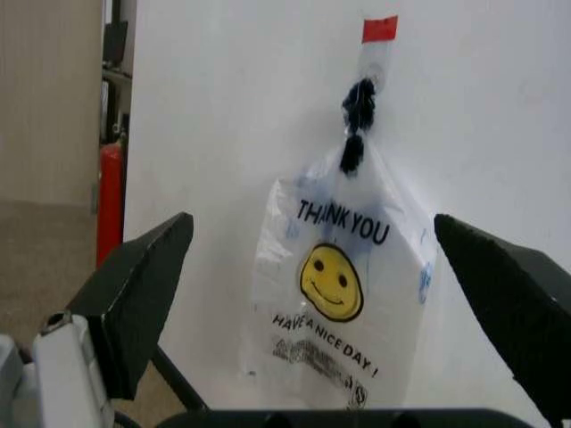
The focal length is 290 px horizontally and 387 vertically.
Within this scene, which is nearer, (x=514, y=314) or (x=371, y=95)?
(x=514, y=314)

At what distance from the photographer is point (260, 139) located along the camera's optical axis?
564mm

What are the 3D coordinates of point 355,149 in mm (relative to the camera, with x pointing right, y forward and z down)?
(107, 423, -72)

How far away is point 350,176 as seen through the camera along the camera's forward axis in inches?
17.35

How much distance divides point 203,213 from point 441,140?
1.655 ft

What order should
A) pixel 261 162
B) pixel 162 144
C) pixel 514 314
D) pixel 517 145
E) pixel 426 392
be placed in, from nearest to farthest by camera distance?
pixel 514 314, pixel 517 145, pixel 426 392, pixel 261 162, pixel 162 144

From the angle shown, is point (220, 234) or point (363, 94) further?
point (220, 234)

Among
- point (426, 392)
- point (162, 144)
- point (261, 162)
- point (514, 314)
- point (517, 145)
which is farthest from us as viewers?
point (162, 144)

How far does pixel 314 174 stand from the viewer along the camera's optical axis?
453 mm

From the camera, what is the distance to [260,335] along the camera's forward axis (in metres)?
0.502

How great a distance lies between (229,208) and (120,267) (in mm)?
548

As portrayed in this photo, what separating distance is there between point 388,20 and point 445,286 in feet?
0.925

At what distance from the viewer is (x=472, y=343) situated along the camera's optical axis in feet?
1.152

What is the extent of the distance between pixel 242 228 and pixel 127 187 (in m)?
0.548

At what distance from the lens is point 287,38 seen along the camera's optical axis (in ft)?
1.690

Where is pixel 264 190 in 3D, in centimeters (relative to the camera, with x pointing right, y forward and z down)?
(-3.4, 56.0, -3.6)

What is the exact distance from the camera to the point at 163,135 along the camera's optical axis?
0.787 m

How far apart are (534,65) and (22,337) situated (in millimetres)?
1189

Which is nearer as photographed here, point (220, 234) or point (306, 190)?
point (306, 190)

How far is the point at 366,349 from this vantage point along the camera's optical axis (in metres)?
0.407

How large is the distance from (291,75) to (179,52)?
370mm

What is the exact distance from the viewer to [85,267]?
1.209 meters

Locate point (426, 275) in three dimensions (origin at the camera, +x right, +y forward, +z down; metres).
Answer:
(0.168, 0.334, 0.053)
